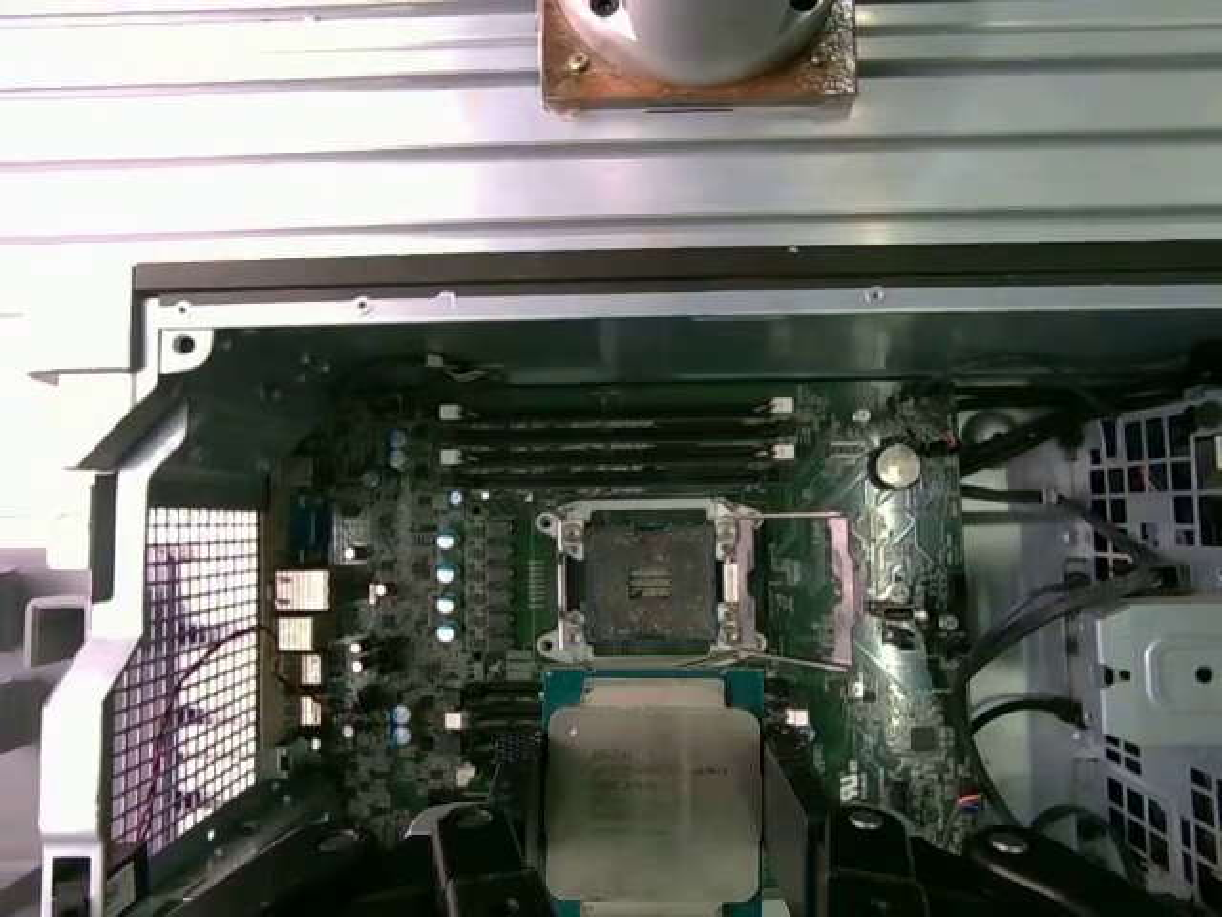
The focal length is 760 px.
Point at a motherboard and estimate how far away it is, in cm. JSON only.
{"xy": [499, 533], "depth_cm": 34.1}
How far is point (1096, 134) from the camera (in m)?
0.37
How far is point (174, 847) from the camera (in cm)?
24.8
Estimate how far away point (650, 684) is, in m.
0.17
